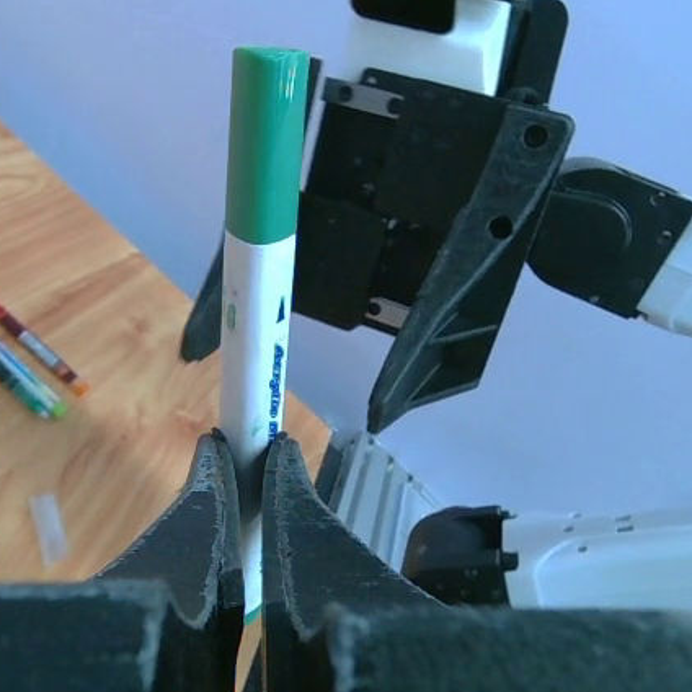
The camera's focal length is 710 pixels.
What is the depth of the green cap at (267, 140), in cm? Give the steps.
Real size ≈ 3.0 cm
Endpoints: (262, 244), (272, 48)
Size in the image = √((272 − 262)² + (244 − 48)²) = 196 px
Distance = focal length × real size ÷ size in the image = 710 × 3.0 ÷ 196 = 10.9 cm
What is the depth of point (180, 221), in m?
0.72
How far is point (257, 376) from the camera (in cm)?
13.0
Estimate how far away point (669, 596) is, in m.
0.37
